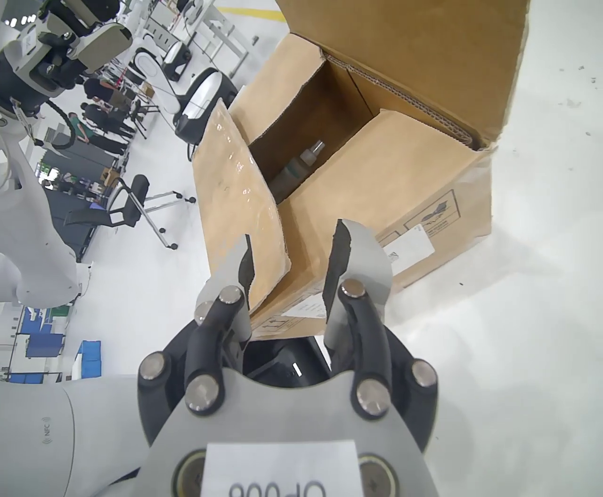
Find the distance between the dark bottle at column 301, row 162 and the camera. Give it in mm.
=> 374
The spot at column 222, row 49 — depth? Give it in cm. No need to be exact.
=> 284
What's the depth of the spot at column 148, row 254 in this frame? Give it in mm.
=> 2461
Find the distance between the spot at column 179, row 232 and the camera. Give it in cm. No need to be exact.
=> 214
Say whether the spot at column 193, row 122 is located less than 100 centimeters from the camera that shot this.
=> no
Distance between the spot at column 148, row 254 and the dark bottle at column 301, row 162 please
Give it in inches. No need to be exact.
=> 104
